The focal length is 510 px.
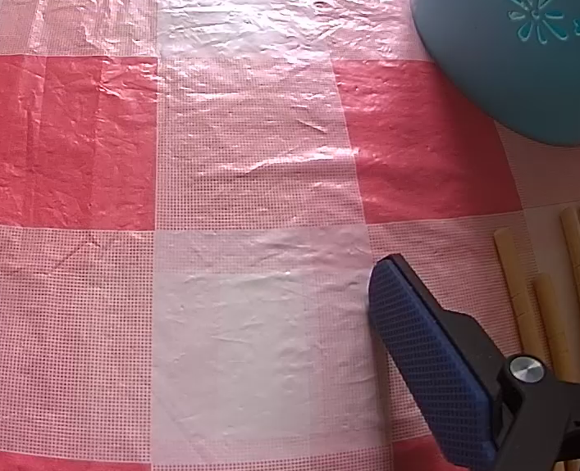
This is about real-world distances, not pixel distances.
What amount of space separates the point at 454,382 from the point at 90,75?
0.408 ft

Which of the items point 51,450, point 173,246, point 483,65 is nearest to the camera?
point 51,450

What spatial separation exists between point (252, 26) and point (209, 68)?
23 millimetres

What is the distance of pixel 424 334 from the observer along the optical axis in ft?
0.323

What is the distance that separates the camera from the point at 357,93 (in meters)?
0.151

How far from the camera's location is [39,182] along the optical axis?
4.68 inches

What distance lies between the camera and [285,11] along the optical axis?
0.159 metres

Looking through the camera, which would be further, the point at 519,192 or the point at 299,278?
the point at 519,192

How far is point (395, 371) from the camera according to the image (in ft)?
0.400

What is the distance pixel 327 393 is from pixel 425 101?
9.4 centimetres

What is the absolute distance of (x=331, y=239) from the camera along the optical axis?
0.431ft

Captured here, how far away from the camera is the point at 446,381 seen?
0.292 feet

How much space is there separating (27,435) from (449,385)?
87mm

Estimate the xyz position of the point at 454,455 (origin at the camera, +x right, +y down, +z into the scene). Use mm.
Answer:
(31, 40, 82)

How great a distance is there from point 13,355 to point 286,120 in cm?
9.6

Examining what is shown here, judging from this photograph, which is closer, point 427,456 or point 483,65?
point 427,456

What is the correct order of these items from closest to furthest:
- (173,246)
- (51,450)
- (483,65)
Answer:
(51,450) < (173,246) < (483,65)

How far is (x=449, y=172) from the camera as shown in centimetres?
14.7

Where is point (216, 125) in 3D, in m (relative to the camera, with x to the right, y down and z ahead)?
(-0.020, -0.031, 0.137)

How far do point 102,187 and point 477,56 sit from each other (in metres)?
0.119

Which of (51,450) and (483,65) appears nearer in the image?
(51,450)

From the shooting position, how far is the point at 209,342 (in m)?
0.115

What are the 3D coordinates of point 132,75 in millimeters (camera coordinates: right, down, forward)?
(-46, -47, 137)
